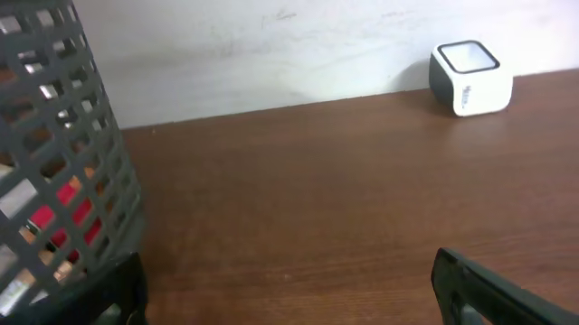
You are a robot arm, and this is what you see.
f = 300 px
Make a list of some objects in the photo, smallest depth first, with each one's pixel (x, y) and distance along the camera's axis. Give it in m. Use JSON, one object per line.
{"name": "red object", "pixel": [42, 218], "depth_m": 0.213}
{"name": "gray plastic basket", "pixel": [70, 190], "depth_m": 0.242}
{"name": "white and black cube", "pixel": [464, 76], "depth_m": 0.451}

